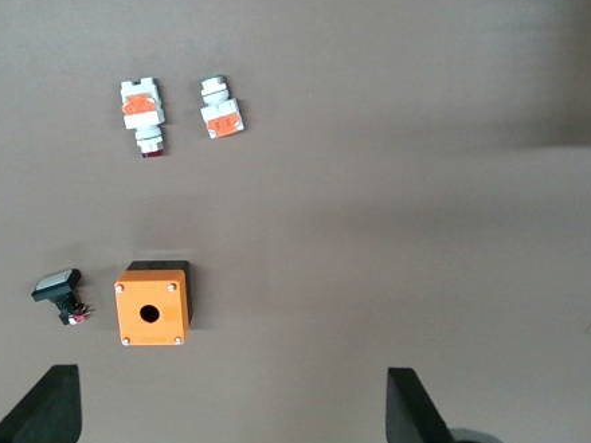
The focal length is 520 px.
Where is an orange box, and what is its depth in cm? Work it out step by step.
Location: (152, 291)
Endpoints: (151, 262), (155, 344)
Span in the image = √((155 - 151)² + (344 - 262)²) = 82 px
Actual span ≈ 9.3 cm
Depth = focal length × actual span / span in the image = 520 × 9.3 / 82 = 59.0 cm
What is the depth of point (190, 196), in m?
0.602
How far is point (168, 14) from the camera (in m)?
0.553
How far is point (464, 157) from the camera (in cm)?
58.2
